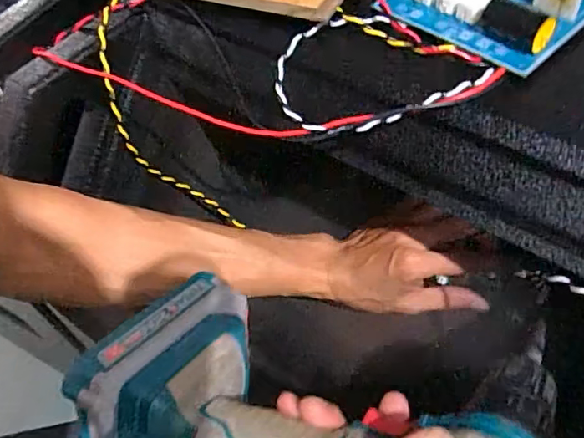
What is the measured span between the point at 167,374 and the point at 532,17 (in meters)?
0.278

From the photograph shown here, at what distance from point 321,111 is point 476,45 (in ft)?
0.337

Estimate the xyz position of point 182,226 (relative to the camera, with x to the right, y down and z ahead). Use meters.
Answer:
(-0.083, 0.006, 0.412)

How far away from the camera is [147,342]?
287 millimetres

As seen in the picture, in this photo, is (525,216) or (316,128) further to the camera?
(316,128)

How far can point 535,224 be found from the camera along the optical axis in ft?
0.981

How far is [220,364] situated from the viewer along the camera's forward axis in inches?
11.61

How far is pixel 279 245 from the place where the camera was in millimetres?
442

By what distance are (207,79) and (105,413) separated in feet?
0.774

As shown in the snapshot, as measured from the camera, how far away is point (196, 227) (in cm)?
41.7

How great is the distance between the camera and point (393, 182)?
34.6 centimetres

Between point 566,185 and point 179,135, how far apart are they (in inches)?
12.66

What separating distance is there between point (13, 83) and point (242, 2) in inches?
6.67

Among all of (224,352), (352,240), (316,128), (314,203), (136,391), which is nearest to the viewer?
(136,391)

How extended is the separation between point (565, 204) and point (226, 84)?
23.5cm

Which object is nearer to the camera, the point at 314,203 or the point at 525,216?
the point at 525,216

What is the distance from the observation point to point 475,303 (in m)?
0.437

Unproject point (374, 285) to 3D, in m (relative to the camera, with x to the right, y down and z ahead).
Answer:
(0.065, 0.052, 0.424)

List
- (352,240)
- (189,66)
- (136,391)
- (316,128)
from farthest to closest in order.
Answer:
(352,240)
(189,66)
(316,128)
(136,391)

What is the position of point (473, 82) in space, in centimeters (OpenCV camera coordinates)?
(10.5, -7.9, 30.7)

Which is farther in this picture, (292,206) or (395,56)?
(292,206)

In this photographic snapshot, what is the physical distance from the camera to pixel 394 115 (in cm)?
30.8

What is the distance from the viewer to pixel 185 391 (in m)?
0.272
